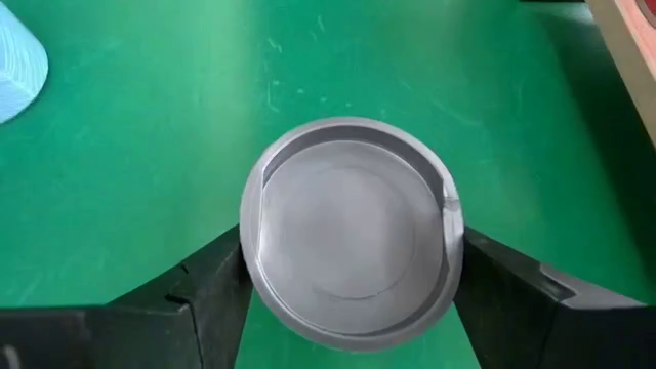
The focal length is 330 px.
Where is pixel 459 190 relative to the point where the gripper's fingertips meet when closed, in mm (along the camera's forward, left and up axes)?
(54, -54, 16)

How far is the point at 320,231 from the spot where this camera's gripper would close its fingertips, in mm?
16

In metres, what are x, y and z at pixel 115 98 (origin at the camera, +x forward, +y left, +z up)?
(0.159, 0.101, 0.041)

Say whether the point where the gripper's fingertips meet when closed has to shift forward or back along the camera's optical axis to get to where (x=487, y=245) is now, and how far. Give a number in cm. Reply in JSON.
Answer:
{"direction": "back", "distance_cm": 2.1}

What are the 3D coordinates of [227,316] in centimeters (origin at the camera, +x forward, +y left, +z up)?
(8.1, 2.4, -3.2)

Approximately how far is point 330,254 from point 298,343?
0.06 metres

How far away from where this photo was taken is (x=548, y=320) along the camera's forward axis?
0.07 metres

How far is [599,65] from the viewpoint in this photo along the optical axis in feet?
0.66

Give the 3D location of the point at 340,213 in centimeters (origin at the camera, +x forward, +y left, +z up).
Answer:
(10.2, -0.4, -0.9)

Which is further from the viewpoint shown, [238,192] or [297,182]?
[238,192]

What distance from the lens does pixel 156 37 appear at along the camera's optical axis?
173 mm

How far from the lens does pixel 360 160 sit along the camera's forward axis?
0.349 ft

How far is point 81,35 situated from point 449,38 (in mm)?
198

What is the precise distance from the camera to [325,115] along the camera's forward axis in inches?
6.64

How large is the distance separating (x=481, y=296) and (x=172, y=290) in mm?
74

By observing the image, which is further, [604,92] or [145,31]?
[604,92]

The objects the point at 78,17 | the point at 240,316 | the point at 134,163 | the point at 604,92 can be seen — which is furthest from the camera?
the point at 604,92

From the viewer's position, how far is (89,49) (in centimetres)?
16.6

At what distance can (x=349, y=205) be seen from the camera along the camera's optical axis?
0.10 metres

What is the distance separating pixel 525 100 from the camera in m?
0.19

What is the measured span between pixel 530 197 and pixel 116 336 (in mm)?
179

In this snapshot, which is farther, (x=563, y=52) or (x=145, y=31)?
(x=563, y=52)

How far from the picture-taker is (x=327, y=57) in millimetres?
181

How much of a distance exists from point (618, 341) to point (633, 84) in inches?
6.09

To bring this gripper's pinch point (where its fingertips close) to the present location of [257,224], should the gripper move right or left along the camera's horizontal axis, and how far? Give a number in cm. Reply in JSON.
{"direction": "left", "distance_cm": 3.0}

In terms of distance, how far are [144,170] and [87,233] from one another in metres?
0.03

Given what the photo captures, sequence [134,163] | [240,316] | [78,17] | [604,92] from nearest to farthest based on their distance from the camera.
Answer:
[240,316] → [134,163] → [78,17] → [604,92]
